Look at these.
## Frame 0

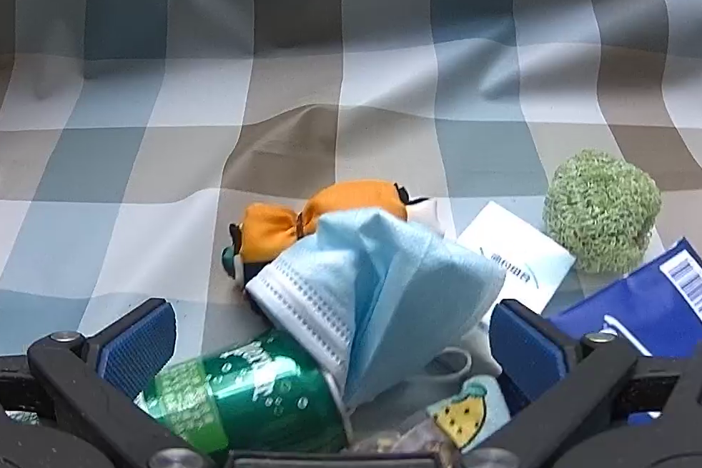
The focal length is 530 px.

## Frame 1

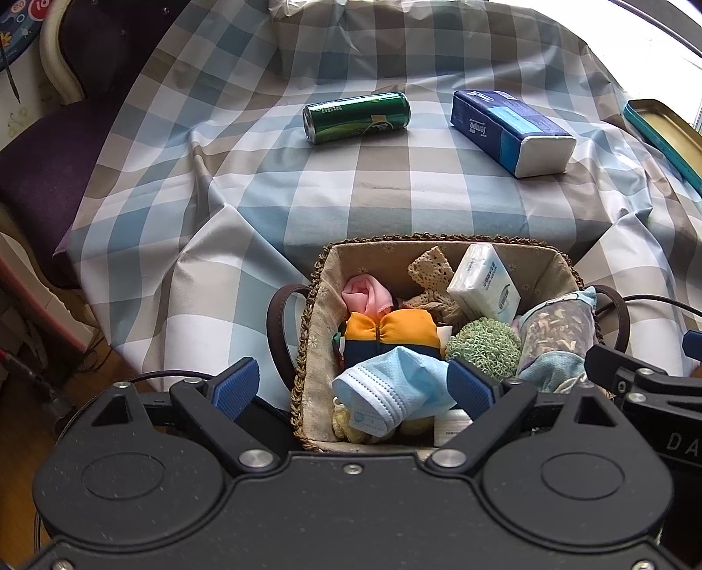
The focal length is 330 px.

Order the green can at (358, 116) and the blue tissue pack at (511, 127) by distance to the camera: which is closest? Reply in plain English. The closer one is the blue tissue pack.
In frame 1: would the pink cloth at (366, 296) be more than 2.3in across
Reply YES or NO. NO
